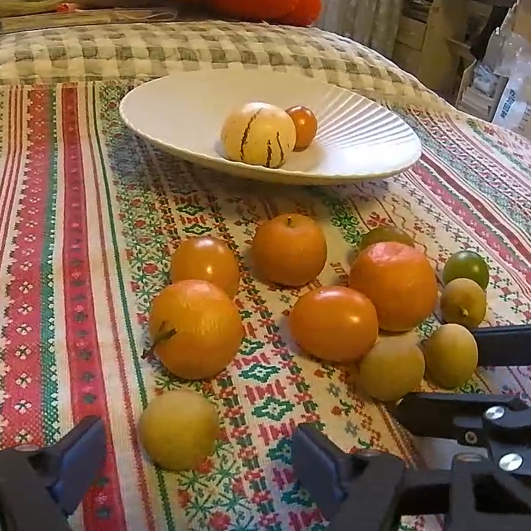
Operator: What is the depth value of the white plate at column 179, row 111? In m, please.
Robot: It's 0.326 metres away.
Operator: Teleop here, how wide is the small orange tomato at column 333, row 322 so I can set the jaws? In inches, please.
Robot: 1.5 inches, roughly.
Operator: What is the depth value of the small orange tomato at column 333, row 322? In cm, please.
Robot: Around 18.0 centimetres.
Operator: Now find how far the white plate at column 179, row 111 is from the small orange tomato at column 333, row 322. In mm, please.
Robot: It comes to 229 millimetres.
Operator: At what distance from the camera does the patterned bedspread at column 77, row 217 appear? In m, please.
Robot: It's roughly 0.265 metres from the lens.
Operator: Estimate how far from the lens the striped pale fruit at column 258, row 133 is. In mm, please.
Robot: Roughly 279 millimetres.
